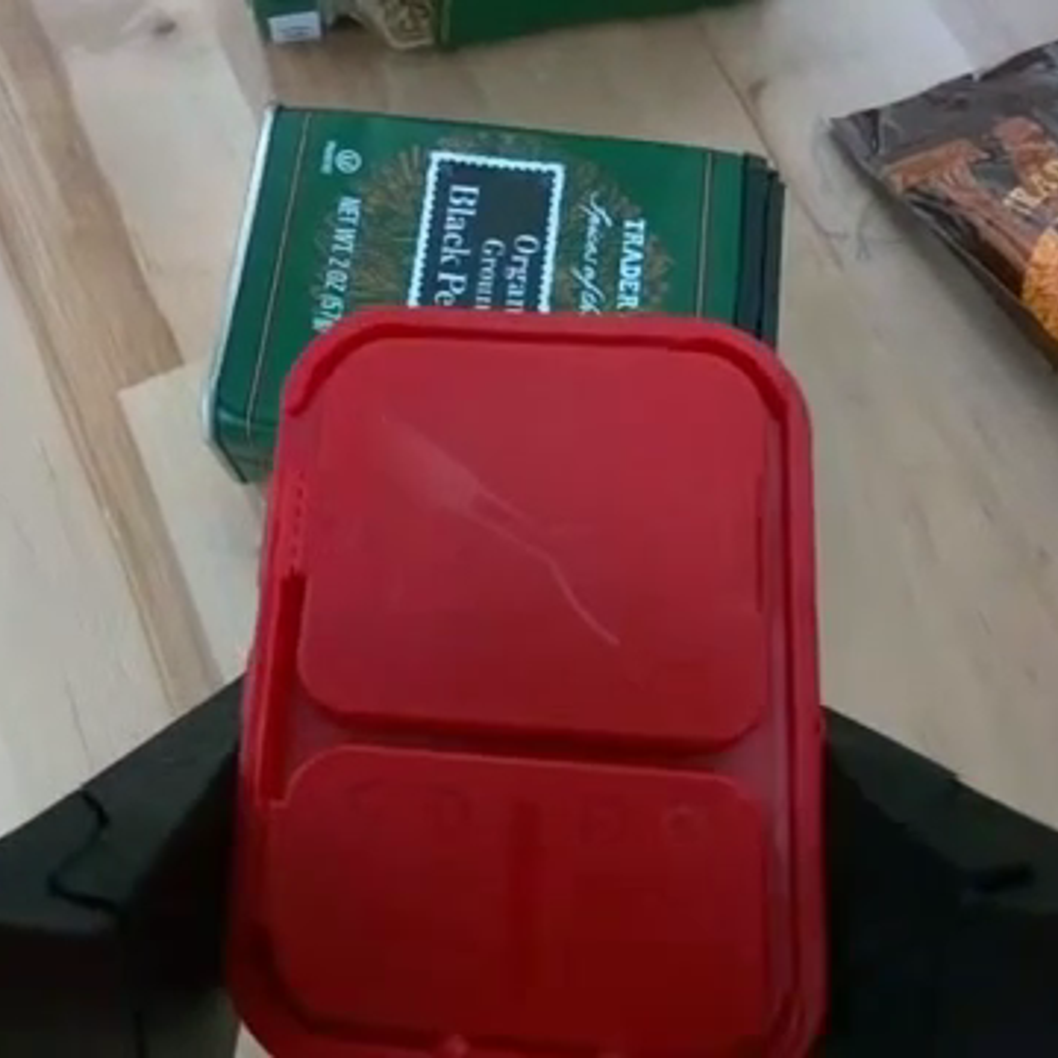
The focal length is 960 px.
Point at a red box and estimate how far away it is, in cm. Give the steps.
Pixel: (533, 839)
Edge pixels: (248, 683), (815, 683)
Size in the image = 815 - 248 = 567 px
Real size ≈ 4.6 cm
Distance = focal length * real size / size in the image = 960 * 4.6 / 567 = 7.8 cm
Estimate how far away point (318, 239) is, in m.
0.146
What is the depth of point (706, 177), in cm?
14.6
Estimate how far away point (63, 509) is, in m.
0.169
